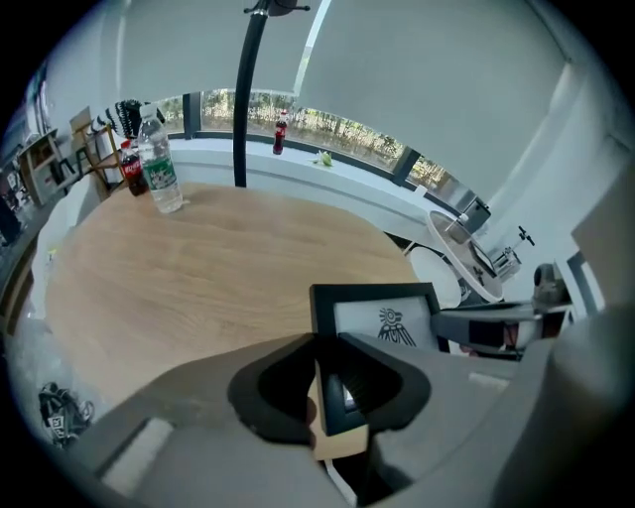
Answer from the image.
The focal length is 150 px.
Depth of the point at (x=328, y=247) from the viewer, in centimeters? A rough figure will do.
30

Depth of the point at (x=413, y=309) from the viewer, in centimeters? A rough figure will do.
13

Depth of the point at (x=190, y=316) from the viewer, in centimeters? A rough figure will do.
16

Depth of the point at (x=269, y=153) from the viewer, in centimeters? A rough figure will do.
74

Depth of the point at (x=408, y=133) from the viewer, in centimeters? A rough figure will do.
67

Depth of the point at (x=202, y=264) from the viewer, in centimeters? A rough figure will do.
20

